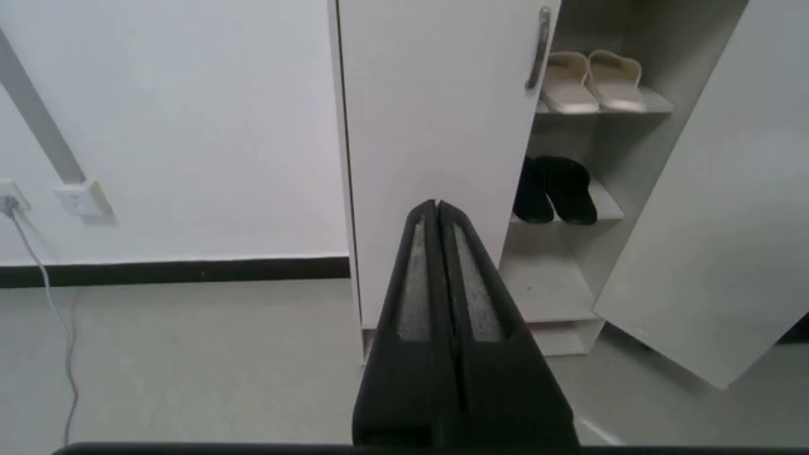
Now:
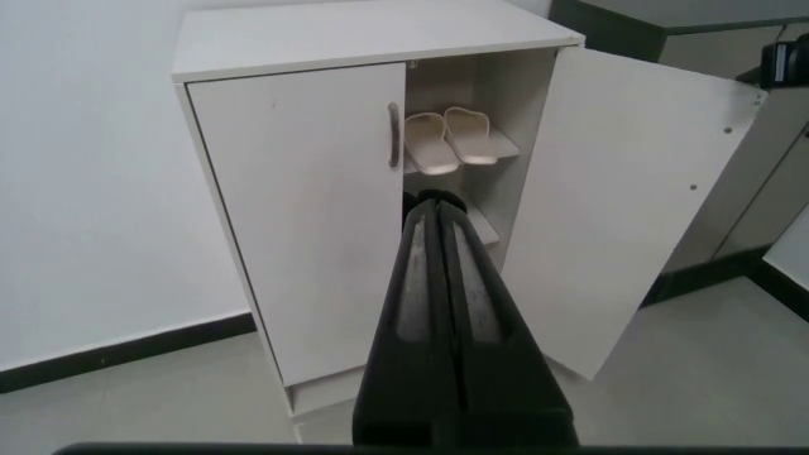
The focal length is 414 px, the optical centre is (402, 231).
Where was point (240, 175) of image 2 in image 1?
[373, 65]
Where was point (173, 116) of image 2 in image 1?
[309, 33]
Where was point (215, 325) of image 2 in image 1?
[306, 263]
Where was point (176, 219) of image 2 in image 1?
[291, 144]
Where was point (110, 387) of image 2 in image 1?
[205, 301]
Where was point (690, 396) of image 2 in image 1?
out of view
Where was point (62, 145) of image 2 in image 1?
[208, 51]
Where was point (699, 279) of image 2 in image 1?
out of view
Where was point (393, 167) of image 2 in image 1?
[529, 90]
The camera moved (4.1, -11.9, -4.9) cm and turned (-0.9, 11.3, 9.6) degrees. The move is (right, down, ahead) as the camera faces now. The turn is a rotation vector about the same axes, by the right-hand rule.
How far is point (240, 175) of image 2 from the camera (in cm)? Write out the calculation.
Match in image 1: (373, 65)
Lens distortion: small
Without the rotation = (373, 65) rotated by (0.9, -11.3, -9.6) degrees = (259, 65)
Disparity in y = 65 - 175 = -110 px
Pixels from centre = 65 - 231 = -166 px
Depth = (focal length * move down - pixels from centre * move ahead) / disparity = (414 * (-11.9) - (-166) * (-4.9)) / (-110) = (-4926.6 - 813.4) / (-110) = -5740 / (-110) = 52.2 cm
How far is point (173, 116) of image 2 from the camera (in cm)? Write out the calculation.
Match in image 1: (309, 33)
Lens distortion: small
Without the rotation = (309, 33) rotated by (0.9, -11.3, -9.6) degrees = (181, 36)
Disparity in y = 36 - 116 = -80 px
Pixels from centre = 36 - 231 = -195 px
Depth = (focal length * move down - pixels from centre * move ahead) / disparity = (414 * (-11.9) - (-195) * (-4.9)) / (-80) = (-4926.6 - 955.5) / (-80) = -5882.1 / (-80) = 73.5 cm
